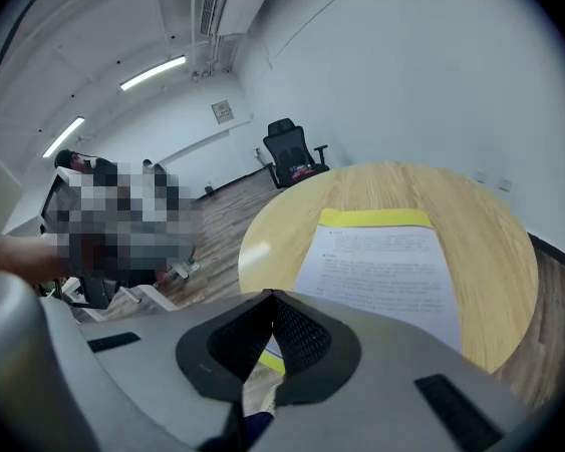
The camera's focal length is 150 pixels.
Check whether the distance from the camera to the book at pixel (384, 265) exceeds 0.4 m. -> No.
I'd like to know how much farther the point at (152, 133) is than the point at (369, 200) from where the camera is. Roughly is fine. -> 2.3 m.
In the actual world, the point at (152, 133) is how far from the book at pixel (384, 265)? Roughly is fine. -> 4.8 m.
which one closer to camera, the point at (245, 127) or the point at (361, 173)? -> The point at (361, 173).
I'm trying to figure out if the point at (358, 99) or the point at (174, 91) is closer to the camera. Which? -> The point at (358, 99).
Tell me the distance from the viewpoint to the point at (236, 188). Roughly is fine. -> 3.6 m.
